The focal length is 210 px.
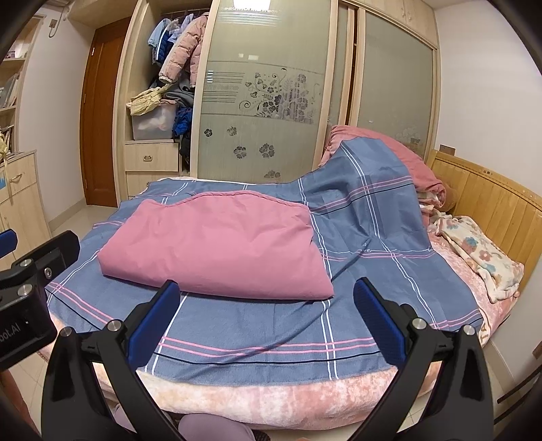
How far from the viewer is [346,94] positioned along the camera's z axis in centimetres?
111.5

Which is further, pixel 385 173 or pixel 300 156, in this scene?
pixel 300 156

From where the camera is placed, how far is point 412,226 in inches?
28.19

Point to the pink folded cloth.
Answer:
(217, 247)

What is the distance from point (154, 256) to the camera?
0.38 m

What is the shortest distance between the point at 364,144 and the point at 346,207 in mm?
335

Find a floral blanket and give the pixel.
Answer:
[481, 254]

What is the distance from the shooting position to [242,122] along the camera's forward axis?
3.721 feet

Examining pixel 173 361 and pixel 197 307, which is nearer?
pixel 173 361

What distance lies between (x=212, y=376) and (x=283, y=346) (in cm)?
13.0

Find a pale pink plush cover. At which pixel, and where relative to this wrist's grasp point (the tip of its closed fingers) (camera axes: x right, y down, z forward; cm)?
(271,396), offset (0.3, 22.8, 10.3)

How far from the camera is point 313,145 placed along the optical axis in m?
1.23

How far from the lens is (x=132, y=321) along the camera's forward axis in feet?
0.22

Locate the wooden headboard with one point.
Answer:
(491, 204)

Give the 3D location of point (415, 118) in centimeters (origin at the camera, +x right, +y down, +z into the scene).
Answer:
(113.7, -79.2, 117.1)

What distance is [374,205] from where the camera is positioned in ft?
2.52

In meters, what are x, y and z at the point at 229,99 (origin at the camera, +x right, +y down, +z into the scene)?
(-0.229, -0.712, 1.058)

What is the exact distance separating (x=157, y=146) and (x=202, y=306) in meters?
1.21

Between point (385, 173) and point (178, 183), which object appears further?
point (178, 183)

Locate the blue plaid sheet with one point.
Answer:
(271, 326)

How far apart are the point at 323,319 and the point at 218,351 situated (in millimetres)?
212

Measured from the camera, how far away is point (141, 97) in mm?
1006
